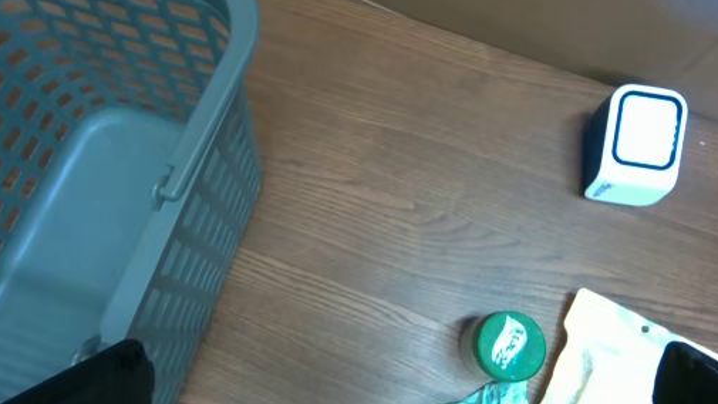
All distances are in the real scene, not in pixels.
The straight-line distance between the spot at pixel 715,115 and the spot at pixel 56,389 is 29.6 inches.
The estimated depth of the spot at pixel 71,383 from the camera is 2.9 inches.
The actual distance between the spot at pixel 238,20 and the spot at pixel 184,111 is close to 10.1 inches.
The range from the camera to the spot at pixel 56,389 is 2.8 inches.
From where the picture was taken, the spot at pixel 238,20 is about 11.9 inches away.
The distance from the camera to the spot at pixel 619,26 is 20.8 inches.
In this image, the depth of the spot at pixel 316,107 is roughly 23.6 inches.
